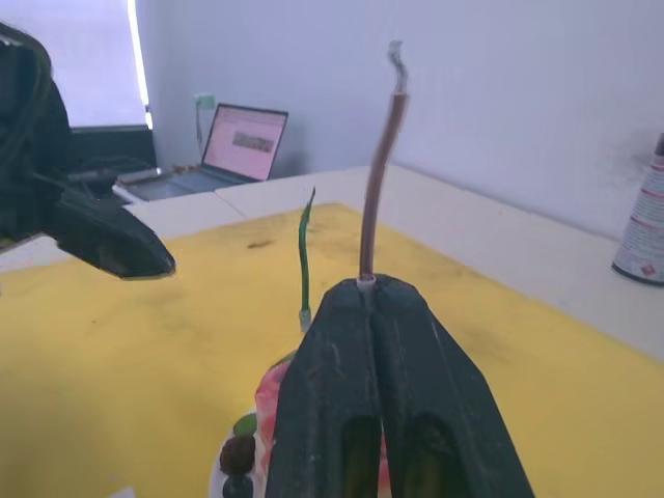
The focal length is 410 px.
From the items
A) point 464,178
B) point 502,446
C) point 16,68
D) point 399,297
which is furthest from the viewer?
point 464,178

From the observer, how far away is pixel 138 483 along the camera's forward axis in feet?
0.659

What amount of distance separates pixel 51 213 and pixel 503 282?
1.301ft

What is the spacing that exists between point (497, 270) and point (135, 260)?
15.31 inches

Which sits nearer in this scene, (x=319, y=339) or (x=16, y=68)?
(x=319, y=339)

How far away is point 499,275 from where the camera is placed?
1.443ft

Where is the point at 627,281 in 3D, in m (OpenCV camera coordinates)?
(0.328, 0.038, 0.451)

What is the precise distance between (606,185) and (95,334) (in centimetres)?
63.1

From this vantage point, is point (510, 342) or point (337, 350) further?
point (510, 342)

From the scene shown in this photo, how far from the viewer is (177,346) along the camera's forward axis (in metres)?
0.302

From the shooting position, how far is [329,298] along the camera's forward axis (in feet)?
0.277

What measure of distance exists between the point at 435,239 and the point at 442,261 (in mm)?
69

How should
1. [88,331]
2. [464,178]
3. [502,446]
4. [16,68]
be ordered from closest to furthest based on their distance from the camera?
1. [502,446]
2. [16,68]
3. [88,331]
4. [464,178]

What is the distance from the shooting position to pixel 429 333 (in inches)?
2.86

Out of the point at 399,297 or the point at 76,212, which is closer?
the point at 399,297

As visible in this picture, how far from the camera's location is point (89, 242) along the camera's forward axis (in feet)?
0.522

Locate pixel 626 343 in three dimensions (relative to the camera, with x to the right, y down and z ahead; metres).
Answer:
(0.248, 0.082, 0.342)

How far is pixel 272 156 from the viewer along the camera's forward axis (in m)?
1.111

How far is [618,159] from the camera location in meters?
0.538

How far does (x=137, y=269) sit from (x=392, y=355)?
0.440 ft

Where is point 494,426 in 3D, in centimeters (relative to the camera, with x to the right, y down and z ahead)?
(2.4, 2.6, 6.0)

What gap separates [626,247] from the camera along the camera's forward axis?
460 mm
